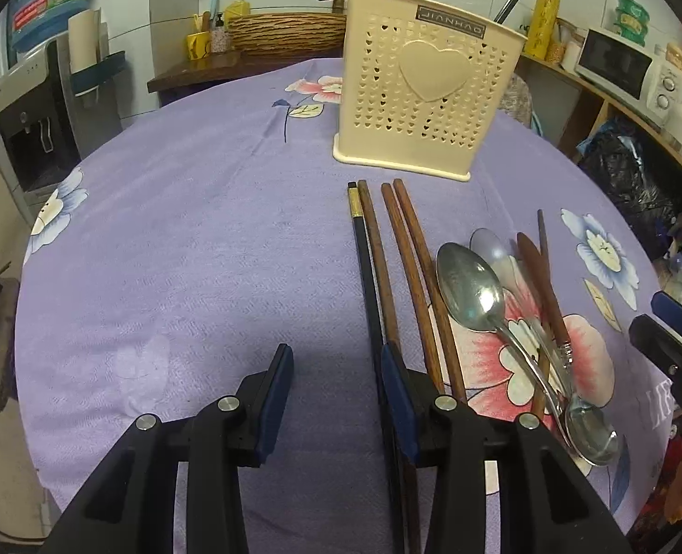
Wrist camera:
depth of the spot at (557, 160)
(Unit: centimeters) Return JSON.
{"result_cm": 35.4}
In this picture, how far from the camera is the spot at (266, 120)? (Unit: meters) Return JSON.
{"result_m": 0.276}
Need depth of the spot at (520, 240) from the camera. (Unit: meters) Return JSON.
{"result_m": 0.184}
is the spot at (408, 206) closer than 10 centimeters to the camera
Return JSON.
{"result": false}
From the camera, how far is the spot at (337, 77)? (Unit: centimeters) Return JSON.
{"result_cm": 43.1}
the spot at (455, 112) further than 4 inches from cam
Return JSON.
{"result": true}
